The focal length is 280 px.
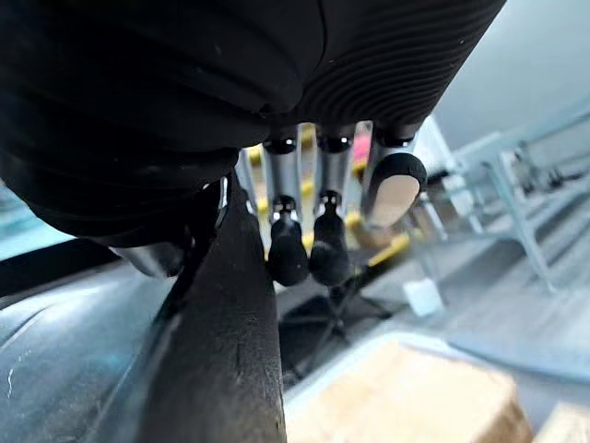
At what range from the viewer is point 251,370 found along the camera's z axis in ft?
0.267

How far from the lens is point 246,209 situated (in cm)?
9.8

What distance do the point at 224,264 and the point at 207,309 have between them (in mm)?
12

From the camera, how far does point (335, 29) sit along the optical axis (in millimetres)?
61

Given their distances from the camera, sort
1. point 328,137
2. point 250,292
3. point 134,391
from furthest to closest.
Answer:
point 328,137 > point 250,292 > point 134,391

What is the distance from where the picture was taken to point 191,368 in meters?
0.065

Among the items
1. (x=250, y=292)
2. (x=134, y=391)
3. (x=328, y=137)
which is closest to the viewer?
(x=134, y=391)

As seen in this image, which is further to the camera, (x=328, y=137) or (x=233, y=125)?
(x=328, y=137)

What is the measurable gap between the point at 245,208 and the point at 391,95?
0.057m

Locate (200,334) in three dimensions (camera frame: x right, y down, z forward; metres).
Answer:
(-0.021, 0.024, 0.067)

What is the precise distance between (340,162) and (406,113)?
46 millimetres

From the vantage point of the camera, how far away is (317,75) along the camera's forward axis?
7.0cm

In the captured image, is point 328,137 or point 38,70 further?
point 328,137

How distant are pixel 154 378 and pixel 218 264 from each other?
27 millimetres

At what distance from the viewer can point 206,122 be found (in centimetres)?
5.6

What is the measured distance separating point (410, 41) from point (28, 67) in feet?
0.272

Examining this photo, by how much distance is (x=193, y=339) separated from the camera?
2.60 inches

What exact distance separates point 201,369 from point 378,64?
0.087 metres

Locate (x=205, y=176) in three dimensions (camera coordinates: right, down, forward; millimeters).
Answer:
(-20, -13, 66)

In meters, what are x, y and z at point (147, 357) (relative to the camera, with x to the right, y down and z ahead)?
(-0.030, 0.026, 0.059)

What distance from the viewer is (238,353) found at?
73mm

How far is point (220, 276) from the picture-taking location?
0.225 feet
